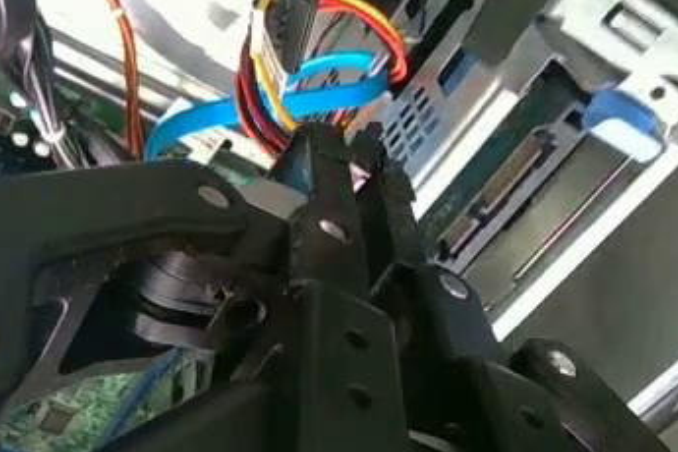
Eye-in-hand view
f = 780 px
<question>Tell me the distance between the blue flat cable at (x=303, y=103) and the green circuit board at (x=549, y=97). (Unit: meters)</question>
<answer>0.069</answer>
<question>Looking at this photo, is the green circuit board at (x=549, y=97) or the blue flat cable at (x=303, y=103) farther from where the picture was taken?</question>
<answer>blue flat cable</answer>
